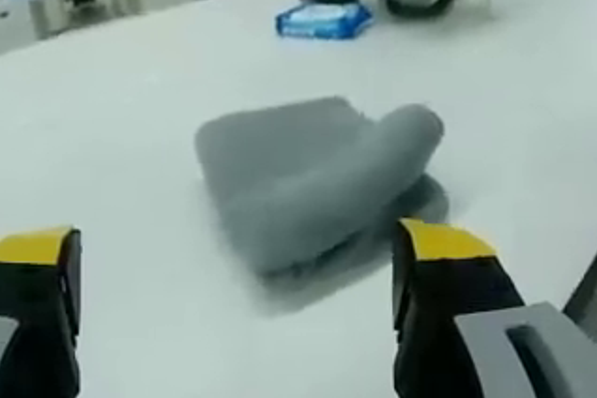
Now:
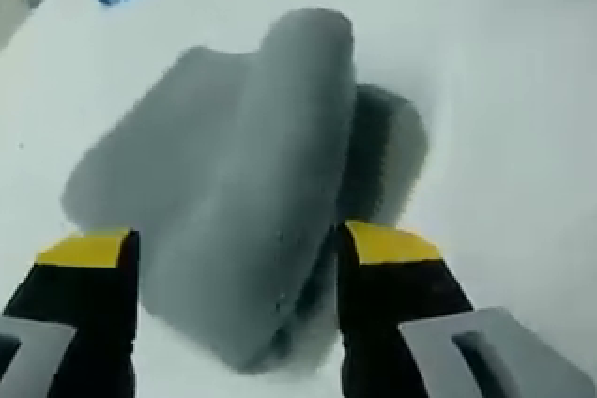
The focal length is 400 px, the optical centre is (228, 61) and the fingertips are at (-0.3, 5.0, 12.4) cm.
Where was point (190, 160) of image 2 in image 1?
[302, 155]
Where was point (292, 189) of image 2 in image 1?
[358, 194]
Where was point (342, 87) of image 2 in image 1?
[417, 163]
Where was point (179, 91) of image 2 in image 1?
[313, 115]
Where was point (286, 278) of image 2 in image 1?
[324, 238]
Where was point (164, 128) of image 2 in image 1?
[295, 129]
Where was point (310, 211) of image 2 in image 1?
[360, 212]
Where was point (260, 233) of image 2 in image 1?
[320, 211]
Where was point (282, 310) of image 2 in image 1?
[310, 254]
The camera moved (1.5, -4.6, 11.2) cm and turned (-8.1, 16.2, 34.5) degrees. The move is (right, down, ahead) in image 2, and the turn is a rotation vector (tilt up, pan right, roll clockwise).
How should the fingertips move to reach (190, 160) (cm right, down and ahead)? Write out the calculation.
In image 1: (302, 155)
Lens distortion: small
With the camera's turn undone = (302, 155) rotated by (8.1, -16.2, -34.5) degrees = (216, 75)
Parallax in y = 75 - 160 = -85 px
Pixels from centre = 75 - 61 = 14 px
Depth = (focal length · move down - pixels from centre · move ahead) / parallax = (400 · (-4.6) - 14 · 11.2) / (-85) = (-1840 - 156.8) / (-85) = -1996.8 / (-85) = 23.5 cm
Right of the camera ≈ -2.3 cm
Down from the camera ≈ 6.0 cm
Offset = (right, down, depth) - fingertips = (-2.3, 6.0, 23.5) - (-0.3, 5.0, 12.4) = (-2.0, 1.0, 11.1) cm
Would closing now pinch that exact spot? no
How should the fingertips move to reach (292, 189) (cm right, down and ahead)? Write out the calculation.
In image 1: (358, 194)
Lens distortion: large, but it mostly cancels out here
With the camera's turn undone = (358, 194) rotated by (8.1, -16.2, -34.5) degrees = (276, 74)
Parallax in y = 74 - 189 = -115 px
Pixels from centre = 74 - 61 = 13 px
Depth = (focal length · move down - pixels from centre · move ahead) / parallax = (400 · (-4.6) - 13 · 11.2) / (-115) = (-1840 - 145.6) / (-115) = -1985.6 / (-115) = 17.3 cm
Right of the camera ≈ 2.9 cm
Down from the camera ≈ 5.8 cm
Offset = (right, down, depth) - fingertips = (2.9, 5.8, 17.3) - (-0.3, 5.0, 12.4) = (3.2, 0.8, 4.9) cm
Would closing now pinch that exact spot? no
